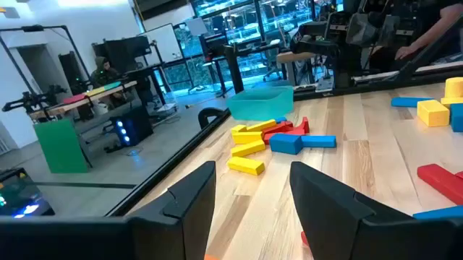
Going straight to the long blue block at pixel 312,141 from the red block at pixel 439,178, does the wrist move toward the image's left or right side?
Left.
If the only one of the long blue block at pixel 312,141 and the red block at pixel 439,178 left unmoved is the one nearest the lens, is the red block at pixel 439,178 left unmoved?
Yes.
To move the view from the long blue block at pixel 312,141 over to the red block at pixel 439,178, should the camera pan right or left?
Right.
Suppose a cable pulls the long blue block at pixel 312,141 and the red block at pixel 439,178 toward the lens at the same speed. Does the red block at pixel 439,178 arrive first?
Yes.
